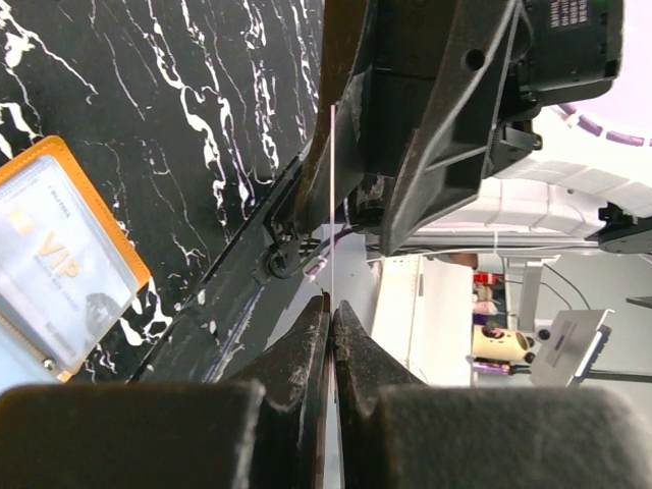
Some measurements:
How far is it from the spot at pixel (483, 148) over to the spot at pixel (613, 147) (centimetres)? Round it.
23
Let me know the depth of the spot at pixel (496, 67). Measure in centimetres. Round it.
18
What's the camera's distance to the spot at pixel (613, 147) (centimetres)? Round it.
35
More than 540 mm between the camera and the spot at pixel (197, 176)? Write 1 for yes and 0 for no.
0
